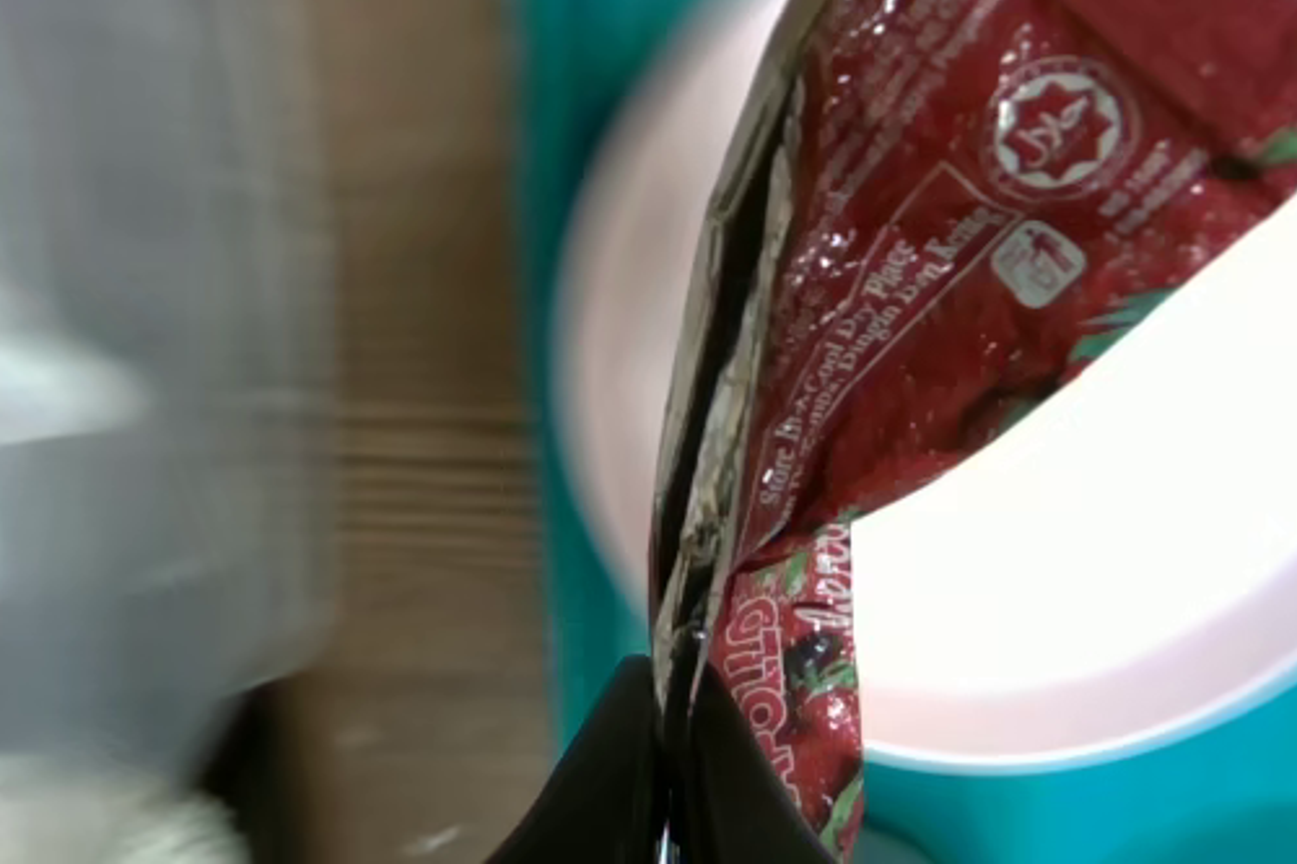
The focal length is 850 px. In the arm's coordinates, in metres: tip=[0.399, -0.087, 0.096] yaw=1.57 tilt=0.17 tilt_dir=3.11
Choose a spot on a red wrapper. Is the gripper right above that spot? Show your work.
Red wrapper: pixel (1062, 84)
Where the gripper would land: (662, 447)
Offset right in the picture ≈ 0.035 m
Offset up in the picture ≈ 0.066 m
Picture right, in the arm's axes = (cos(yaw), sin(yaw)) = (cos(1.57), sin(1.57)) = (0.001, 1.000)
Picture up, in the arm's axes = (-sin(yaw), cos(yaw)) = (-1.000, 0.001)
Move = offset right × picture right + offset up × picture up = 0.035 × (0.001, 1.000) + 0.066 × (-1.000, 0.001) = (-0.066, 0.035) m
Goal = tip + move = (0.399, -0.087) + (-0.066, 0.035) = (0.333, -0.052) m
Length of the move = √((-0.066)² + 0.035²) = 0.075 m
Lined up (within 0.02 m)? 0.075 ≥ 0.02, so no
